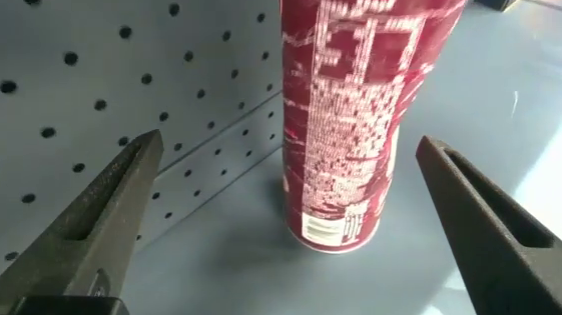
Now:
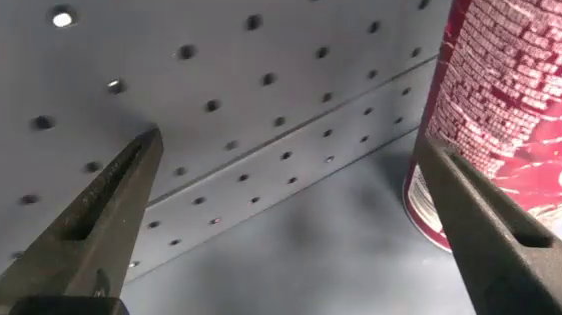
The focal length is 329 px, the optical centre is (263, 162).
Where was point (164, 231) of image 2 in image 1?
hidden
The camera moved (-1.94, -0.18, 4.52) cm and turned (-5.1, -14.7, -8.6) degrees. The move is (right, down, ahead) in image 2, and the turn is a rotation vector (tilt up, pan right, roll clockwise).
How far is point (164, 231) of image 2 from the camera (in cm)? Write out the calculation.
Same point in image 1: hidden, so can't triangulate
Estimated depth ≈ 16.7 cm
